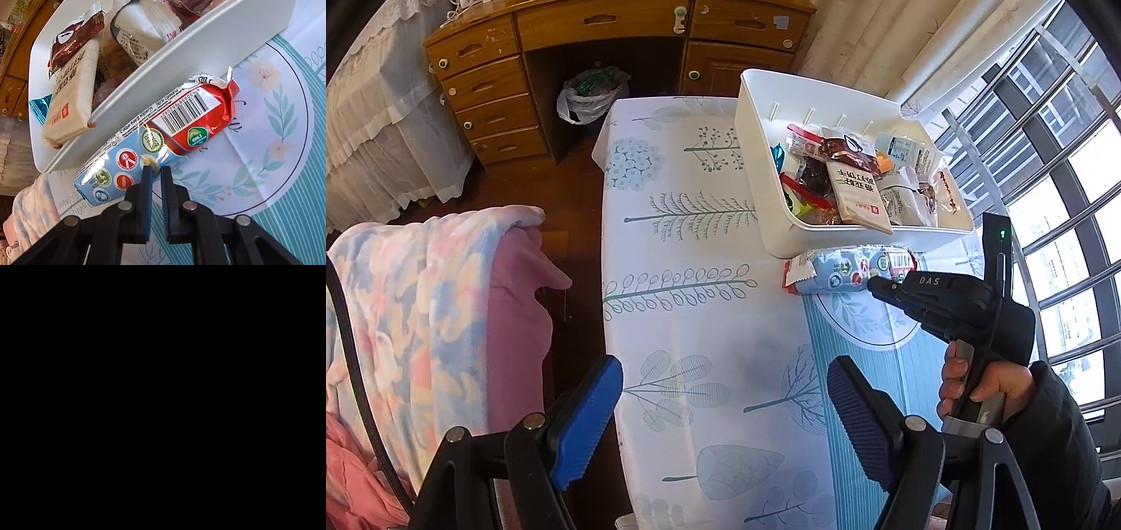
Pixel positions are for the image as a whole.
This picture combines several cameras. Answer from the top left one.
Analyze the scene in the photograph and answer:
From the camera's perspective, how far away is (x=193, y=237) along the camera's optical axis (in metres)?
0.07

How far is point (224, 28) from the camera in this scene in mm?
85

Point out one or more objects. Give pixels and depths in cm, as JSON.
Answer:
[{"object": "beige packet", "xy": [72, 97], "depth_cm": 10.1}, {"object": "white bin", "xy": [183, 54], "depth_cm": 9.1}]

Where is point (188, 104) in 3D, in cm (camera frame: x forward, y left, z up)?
(10.6, -1.5, 1.7)

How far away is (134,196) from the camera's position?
0.09 meters

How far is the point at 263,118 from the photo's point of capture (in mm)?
135

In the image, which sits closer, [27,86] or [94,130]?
[94,130]

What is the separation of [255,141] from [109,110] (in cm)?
11.9

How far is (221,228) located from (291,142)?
0.10m

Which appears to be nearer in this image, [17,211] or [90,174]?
[90,174]

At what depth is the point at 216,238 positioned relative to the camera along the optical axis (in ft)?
0.19

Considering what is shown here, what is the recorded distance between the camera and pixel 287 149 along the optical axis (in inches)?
4.79

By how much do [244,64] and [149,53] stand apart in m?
0.10

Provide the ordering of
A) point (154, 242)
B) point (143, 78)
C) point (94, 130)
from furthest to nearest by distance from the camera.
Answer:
point (154, 242)
point (94, 130)
point (143, 78)

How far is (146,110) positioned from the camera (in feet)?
0.38

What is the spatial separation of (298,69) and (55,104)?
0.22 meters

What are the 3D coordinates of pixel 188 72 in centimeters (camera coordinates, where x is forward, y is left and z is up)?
(11.0, -1.7, 4.0)

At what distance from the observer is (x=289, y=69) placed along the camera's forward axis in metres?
0.12
